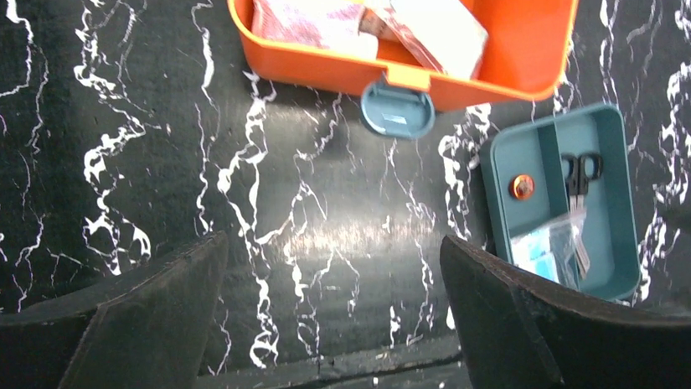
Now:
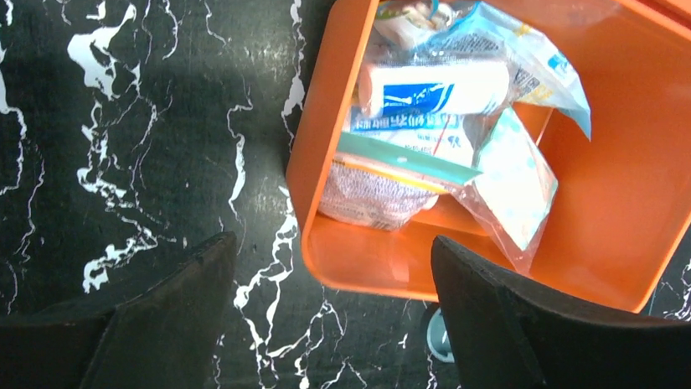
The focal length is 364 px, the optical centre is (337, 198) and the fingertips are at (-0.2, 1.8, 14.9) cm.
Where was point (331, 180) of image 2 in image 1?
[267, 7]
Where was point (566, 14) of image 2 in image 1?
out of view
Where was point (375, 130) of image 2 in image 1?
out of view
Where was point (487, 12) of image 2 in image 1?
out of view
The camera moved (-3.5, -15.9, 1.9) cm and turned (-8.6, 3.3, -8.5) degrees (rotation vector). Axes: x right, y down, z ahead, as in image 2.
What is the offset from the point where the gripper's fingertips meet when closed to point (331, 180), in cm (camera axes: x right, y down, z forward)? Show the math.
In image 1: (267, 7)
Lens distortion: small
With the camera's turn undone = (267, 7) rotated by (8.6, -3.3, 8.5) degrees = (274, -83)
Shift in y = -83 - 180 = -263 px
Pixels from centre = -83 - 198 = -281 px
Depth = (focal length * move down - pixels from centre * move ahead) / shift = (364 * (-15.9) - (-281) * 1.9) / (-263) = (-5787.6 - (-533.9)) / (-263) = -5253.7 / (-263) = 20.0 cm
Right of the camera = (x - centre x) * depth / focal length = (331 - 337) * 20.0 / 364 = -0.3 cm
Down from the camera = (y - centre y) * depth / focal length = (180 - 198) * 20.0 / 364 = -1.0 cm
From the fingertips = (right, down, depth) - fingertips = (-0.3, -1.0, 20.0) - (-0.2, 1.8, 14.9) = (-0.1, -2.8, 5.1) cm
Between the fingers? no
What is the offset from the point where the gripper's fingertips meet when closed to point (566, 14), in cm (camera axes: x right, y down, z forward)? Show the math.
In image 1: out of view, so can't triangulate
Depth by eye ~ 19.5 cm
Right of the camera ~ 12.5 cm
Down from the camera ~ -10.0 cm
From the fingertips = (right, down, depth) - fingertips = (12.5, -10.0, 19.5) - (-0.2, 1.8, 14.9) = (12.7, -11.8, 4.6) cm
Between the fingers? no
